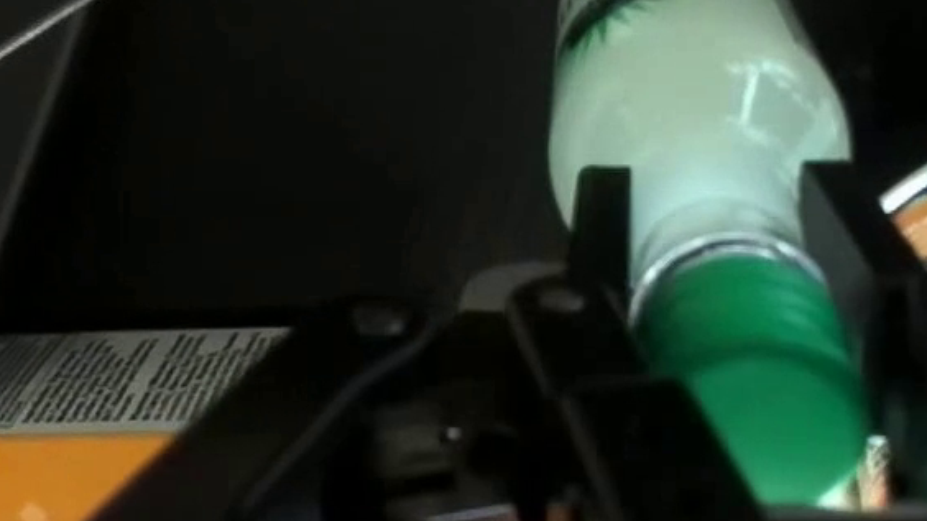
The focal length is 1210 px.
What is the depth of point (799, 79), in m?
0.188
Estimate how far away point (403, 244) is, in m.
0.312
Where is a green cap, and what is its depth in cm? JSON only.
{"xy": [735, 326], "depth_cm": 13.5}
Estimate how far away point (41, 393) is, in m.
0.293
